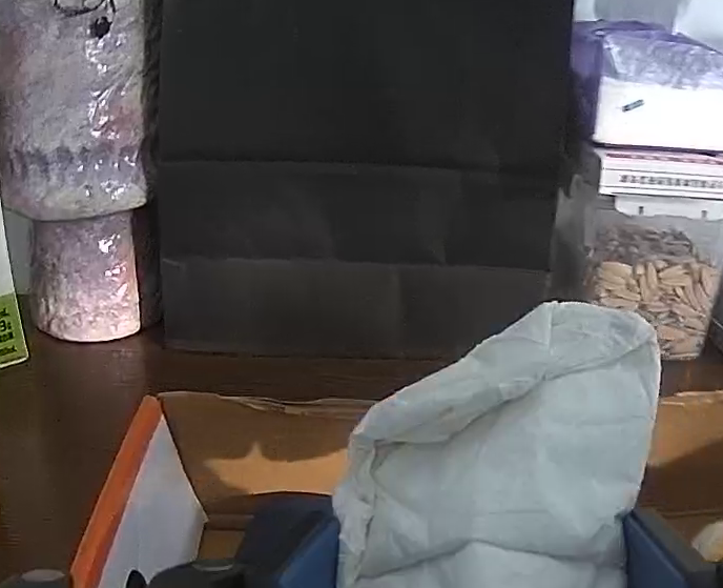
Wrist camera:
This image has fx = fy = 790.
Q1. In three-dimensional space, how far apart are point 575,242 and point 321,384 in cm?
A1. 19.1 centimetres

Q2. In three-dimensional space, how far apart are point 199,312 and point 266,502 in cm?
A2. 21.0 centimetres

Q3. In three-dimensional space, how far apart are point 491,205 and point 75,61 in cm?
A3. 28.0 centimetres

Q4. the depth at point 199,312 in cm?
A4. 52.4 centimetres

Q5. Camera-to-point 266,502 range in cm?
A5. 34.1 centimetres

Q6. What distance separates point 491,205 from the camera in cm?
A6. 48.8 centimetres

Q7. How far away does point 395,100 sit from the point where this was shot in cm?
A7. 47.2 centimetres

